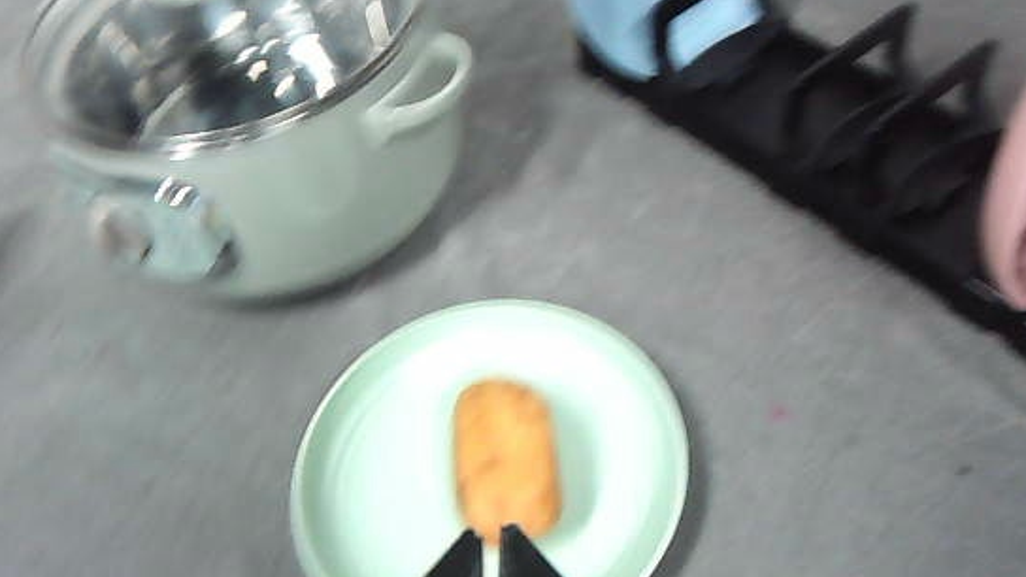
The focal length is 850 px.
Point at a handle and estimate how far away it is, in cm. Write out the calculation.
Location: (389, 119)
Endpoints: (376, 144), (467, 46)
Span in the image = √((467 − 376)² + (144 − 46)²) = 134 px
Actual span ≈ 7.7 cm
Depth = focal length × actual span ÷ span in the image = 850 × 7.7 ÷ 134 = 48.8 cm
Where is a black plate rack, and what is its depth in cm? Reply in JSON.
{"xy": [893, 166], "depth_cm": 51.9}
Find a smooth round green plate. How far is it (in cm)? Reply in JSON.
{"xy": [378, 519], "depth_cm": 44.0}
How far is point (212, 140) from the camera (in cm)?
43.2
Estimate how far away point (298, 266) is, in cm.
49.7
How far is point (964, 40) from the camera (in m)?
0.601
